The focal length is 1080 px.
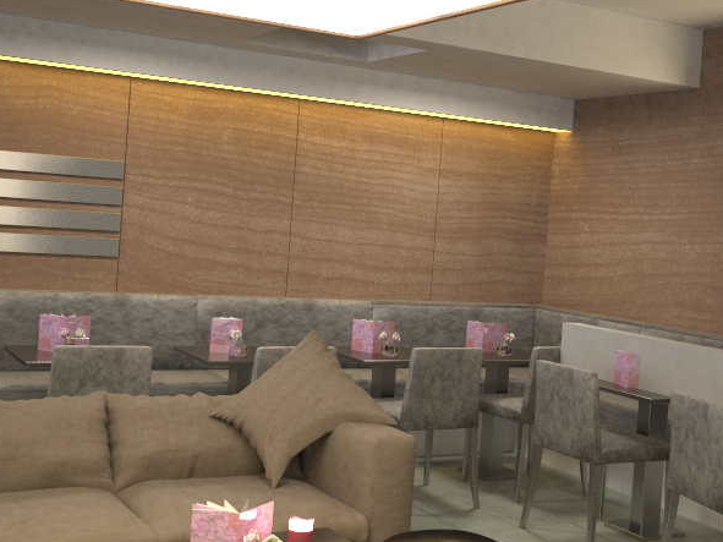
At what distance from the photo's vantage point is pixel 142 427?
3.69 metres

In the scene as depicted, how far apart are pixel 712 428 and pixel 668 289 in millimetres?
2322

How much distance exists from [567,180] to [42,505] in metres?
4.40

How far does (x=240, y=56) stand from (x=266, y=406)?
2.62 metres

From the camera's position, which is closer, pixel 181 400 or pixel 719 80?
pixel 181 400

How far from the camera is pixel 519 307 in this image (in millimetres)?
6776

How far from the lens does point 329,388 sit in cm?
377

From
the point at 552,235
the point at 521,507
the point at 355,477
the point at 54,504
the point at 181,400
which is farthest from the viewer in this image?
the point at 552,235

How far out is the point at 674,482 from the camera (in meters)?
4.05

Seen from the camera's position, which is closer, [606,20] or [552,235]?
[606,20]

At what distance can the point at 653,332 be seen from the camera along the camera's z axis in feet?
19.2

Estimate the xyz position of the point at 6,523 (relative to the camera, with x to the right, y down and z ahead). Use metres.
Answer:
(-1.00, 0.71, 3.13)

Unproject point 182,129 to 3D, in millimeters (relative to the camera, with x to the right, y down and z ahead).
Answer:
(-959, -766, 5869)

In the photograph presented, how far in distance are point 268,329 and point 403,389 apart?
81cm

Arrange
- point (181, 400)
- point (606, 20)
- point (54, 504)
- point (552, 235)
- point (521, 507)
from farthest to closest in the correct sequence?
point (552, 235) → point (606, 20) → point (521, 507) → point (181, 400) → point (54, 504)

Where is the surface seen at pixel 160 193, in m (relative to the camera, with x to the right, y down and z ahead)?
(-1.07, -0.41, 5.84)

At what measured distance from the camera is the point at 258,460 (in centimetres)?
383

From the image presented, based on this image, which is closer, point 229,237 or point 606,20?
point 606,20

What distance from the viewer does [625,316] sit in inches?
249

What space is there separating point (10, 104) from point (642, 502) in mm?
3594

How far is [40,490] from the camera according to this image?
11.5 ft

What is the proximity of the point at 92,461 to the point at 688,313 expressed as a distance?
3547 mm

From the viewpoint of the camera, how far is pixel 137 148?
18.9 feet
